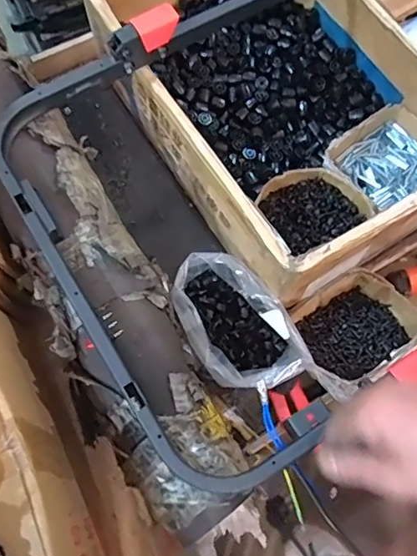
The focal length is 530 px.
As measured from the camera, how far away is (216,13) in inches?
32.09

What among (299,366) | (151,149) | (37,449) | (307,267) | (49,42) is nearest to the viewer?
(37,449)

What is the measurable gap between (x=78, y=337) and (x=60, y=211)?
142 mm

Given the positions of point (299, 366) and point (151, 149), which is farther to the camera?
point (151, 149)

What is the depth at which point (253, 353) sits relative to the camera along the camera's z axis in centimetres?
73.2

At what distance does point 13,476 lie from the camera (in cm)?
45.8

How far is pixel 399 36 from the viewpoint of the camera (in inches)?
27.85

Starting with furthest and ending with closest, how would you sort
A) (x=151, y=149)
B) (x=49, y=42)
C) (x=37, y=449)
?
1. (x=49, y=42)
2. (x=151, y=149)
3. (x=37, y=449)

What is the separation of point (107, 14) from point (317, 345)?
531 mm

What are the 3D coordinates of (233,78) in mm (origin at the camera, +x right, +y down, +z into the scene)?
(40, -318, 831)

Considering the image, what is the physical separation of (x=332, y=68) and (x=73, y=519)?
0.719m

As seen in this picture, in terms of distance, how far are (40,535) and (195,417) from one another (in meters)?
0.169

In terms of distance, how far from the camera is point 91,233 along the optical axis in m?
0.589

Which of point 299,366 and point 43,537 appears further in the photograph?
point 299,366

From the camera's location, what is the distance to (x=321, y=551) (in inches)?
47.43

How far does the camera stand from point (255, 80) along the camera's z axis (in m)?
0.829

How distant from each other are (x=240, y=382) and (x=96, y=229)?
0.820 feet

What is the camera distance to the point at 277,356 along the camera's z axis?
0.708 meters

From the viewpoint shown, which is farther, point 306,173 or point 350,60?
point 350,60

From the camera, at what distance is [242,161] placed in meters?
0.804

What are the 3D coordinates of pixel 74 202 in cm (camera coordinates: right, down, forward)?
(-14.8, -8.4, 58.9)

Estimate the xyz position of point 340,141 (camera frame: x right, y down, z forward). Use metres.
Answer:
(0.191, -0.198, 0.754)

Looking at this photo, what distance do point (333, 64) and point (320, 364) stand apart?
0.474 metres
